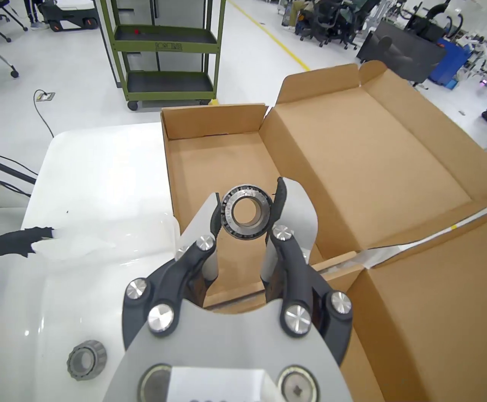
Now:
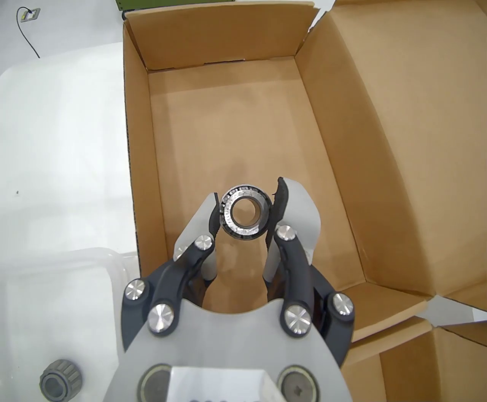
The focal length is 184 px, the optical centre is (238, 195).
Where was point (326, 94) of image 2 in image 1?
[278, 149]
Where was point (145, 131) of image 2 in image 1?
[170, 170]
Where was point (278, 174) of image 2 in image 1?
hidden
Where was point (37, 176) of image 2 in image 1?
[85, 202]
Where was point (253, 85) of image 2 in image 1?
[234, 146]
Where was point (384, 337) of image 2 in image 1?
[329, 270]
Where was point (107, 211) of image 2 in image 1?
[139, 223]
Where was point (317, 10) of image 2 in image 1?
[267, 106]
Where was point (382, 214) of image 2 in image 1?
[318, 209]
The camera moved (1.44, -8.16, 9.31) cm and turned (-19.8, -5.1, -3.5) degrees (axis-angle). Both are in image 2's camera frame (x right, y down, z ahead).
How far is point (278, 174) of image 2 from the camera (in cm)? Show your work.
In image 1: hidden, so can't triangulate
Depth ≈ 20.7 cm
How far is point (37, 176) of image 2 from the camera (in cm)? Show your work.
In image 1: (85, 202)
Lens distortion: too large to triangulate
Depth ≈ 19.4 cm
